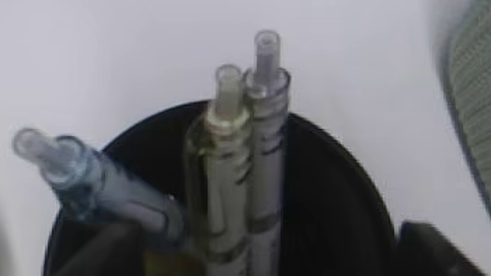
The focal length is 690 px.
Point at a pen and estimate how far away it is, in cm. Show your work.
Position in the image: (93, 188)
Endpoints: (79, 220), (116, 163)
Apparent size = √((116 - 79)² + (220 - 163)²) = 68 px
Physical size ≈ 1.4 cm
Distance from the camera = focal length · physical size / apparent size = 690 · 1.4 / 68 = 14.2 cm
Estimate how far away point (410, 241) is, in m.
0.11
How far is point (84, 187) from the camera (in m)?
0.14
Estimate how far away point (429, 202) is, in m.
0.27
